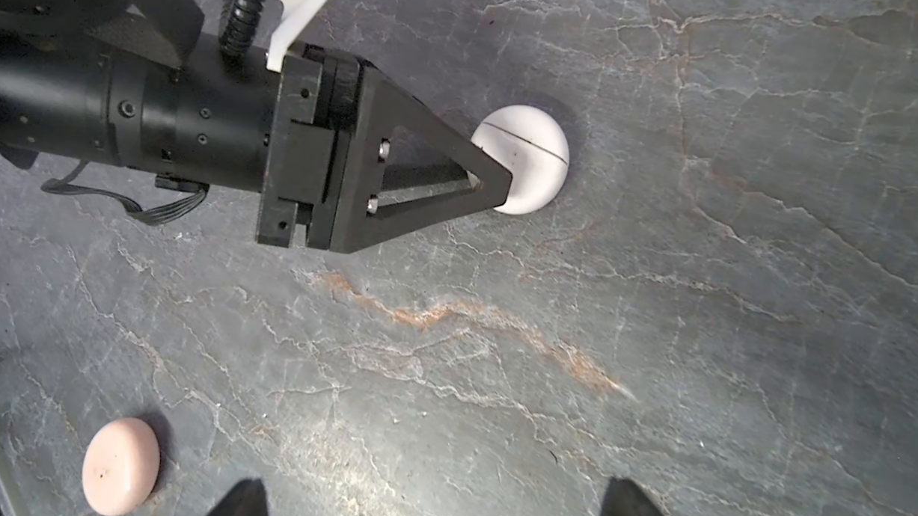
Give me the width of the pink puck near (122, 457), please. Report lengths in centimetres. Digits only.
5
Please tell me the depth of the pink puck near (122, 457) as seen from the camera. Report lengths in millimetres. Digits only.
288
